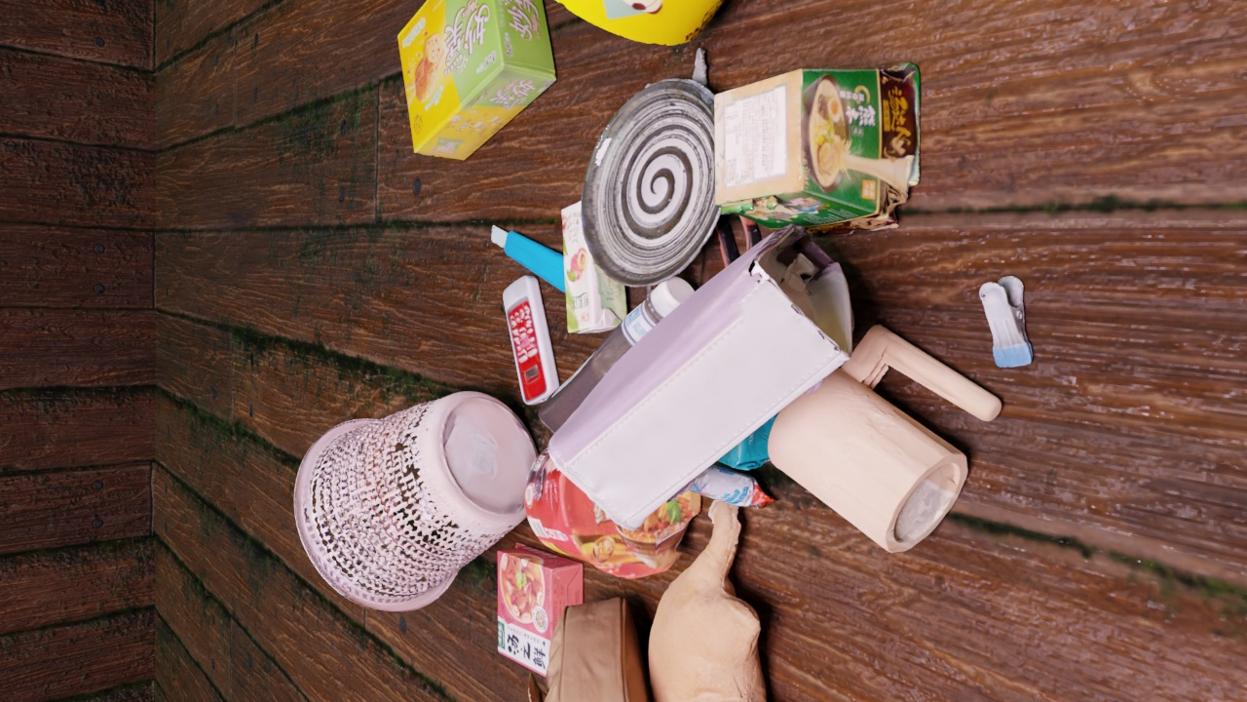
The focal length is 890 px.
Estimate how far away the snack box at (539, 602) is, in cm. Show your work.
Edge pixels: (539, 549), (539, 674)
True size parallel to the image plane ≈ 13.3 cm
Size in pixels = 674 - 549 = 125 px
Distance = focal length · true size / size in pixels = 890 · 13.3 / 125 = 94.7 cm
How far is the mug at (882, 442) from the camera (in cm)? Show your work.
Edge pixels: (783, 408), (938, 526)
True size parallel to the image plane ≈ 13.0 cm
Size in pixels = √((938 - 783)² + (526 - 408)²) = 195 px
Distance = focal length · true size / size in pixels = 890 · 13.0 / 195 = 59.3 cm
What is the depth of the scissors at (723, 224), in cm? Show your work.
Edge pixels: (700, 47), (649, 292)
True size parallel to the image plane ≈ 21.5 cm
Size in pixels = √((700 - 649)² + (292 - 47)²) = 250 px
Distance = focal length · true size / size in pixels = 890 · 21.5 / 250 = 76.5 cm
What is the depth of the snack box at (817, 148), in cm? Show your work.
Edge pixels: (715, 148), (919, 148)
True size parallel to the image plane ≈ 14.1 cm
Size in pixels = 919 - 715 = 204 px
Distance = focal length · true size / size in pixels = 890 · 14.1 / 204 = 61.5 cm
